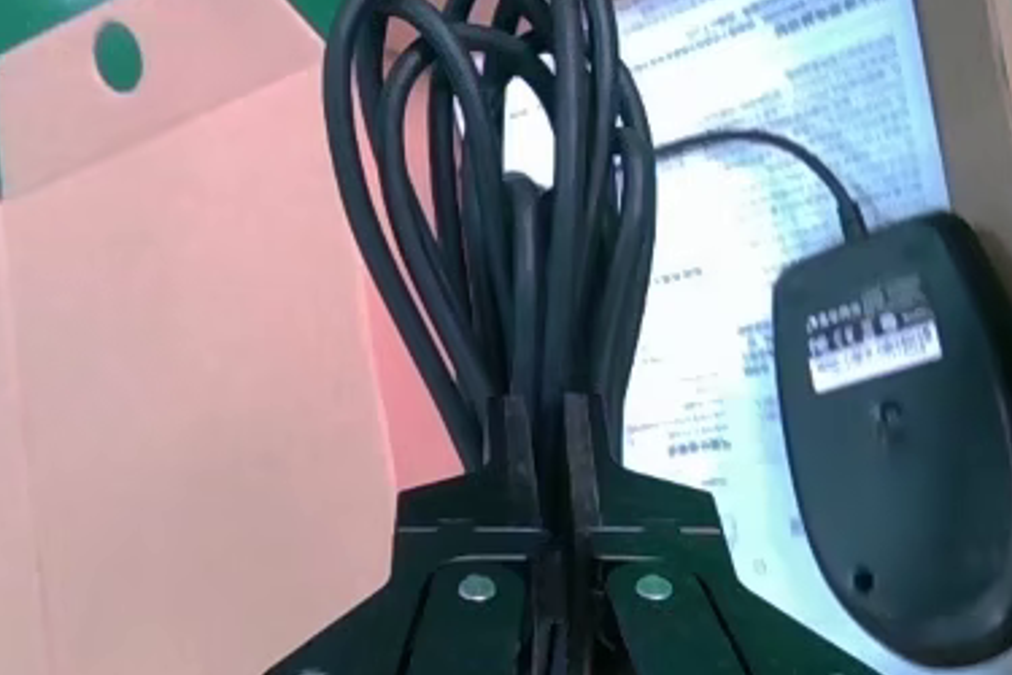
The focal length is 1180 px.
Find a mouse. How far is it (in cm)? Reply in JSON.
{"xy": [916, 438], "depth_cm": 26.1}
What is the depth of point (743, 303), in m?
0.32
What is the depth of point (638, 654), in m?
0.11
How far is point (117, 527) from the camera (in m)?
0.41
